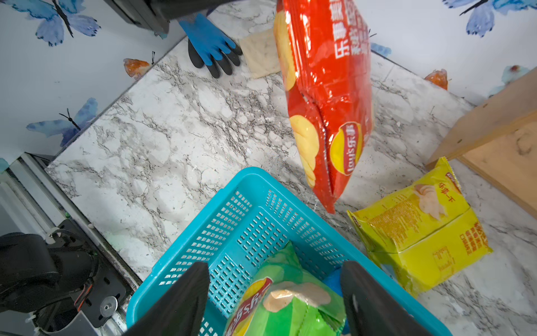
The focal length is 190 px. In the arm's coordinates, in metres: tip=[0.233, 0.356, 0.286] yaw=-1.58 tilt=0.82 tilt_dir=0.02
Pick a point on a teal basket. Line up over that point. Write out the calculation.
Teal basket: pixel (232, 209)
Going straight down, the gripper lands at: (274, 251)
Gap right in the picture ≈ -0.070 m
Gap up in the picture ≈ 0.062 m
Picture right, in the arm's axes = (cos(yaw), sin(yaw)) = (cos(-1.58), sin(-1.58)) = (-0.009, -1.000)
Picture up, in the arm's axes = (-sin(yaw), cos(yaw)) = (1.000, -0.009)
Move = gap right × picture right + gap up × picture up = -0.070 × (-0.009, -1.000) + 0.062 × (1.000, -0.009) = (0.063, 0.069) m
Goal = tip + move = (0.233, 0.356) + (0.063, 0.069) = (0.296, 0.425) m
Length of the move = √(0.063² + 0.069²) = 0.093 m
Lined up already (within 0.02 m)? 0.093 ≥ 0.02, so no
